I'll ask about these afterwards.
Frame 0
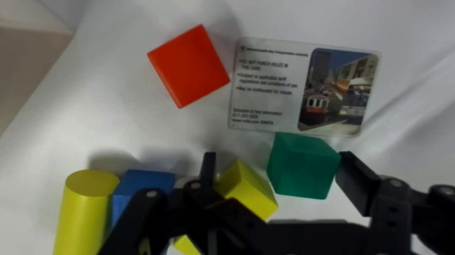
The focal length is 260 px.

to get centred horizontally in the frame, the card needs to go left.
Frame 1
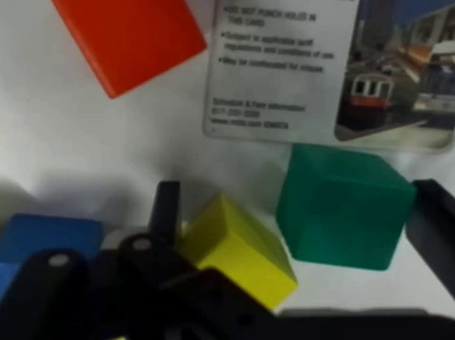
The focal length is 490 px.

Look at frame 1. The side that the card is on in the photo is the right.
